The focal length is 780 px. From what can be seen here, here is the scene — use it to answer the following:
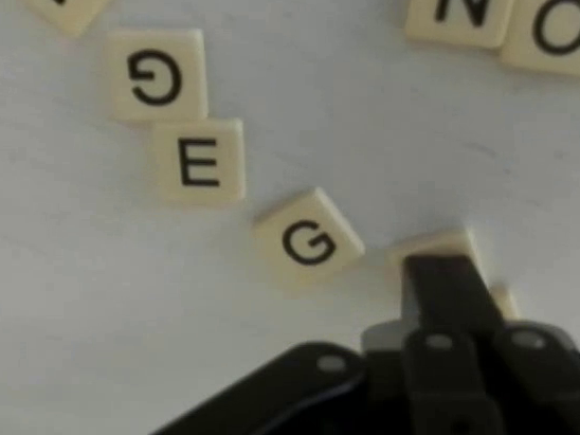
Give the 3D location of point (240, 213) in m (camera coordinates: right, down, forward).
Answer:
(-0.011, -0.001, 0.171)

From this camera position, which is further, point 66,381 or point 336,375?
point 66,381

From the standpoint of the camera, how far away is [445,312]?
5.51 inches

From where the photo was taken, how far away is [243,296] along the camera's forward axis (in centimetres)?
18.3

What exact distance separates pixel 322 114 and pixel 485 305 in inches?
1.97

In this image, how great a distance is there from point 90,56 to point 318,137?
4.9 cm

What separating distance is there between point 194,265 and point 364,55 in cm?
6.3

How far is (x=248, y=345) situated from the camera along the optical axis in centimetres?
19.0

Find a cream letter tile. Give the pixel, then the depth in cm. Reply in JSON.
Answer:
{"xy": [454, 240], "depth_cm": 16.9}

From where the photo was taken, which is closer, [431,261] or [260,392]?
[260,392]

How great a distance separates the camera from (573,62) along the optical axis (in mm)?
147

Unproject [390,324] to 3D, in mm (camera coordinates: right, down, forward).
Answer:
(23, 25, 181)

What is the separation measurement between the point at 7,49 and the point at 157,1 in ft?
0.108

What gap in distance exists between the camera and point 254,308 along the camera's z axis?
7.25 inches

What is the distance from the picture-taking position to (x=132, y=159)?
0.547ft

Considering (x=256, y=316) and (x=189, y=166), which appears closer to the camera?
(x=189, y=166)

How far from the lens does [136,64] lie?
0.153 meters

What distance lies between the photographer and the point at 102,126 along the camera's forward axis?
0.536 ft
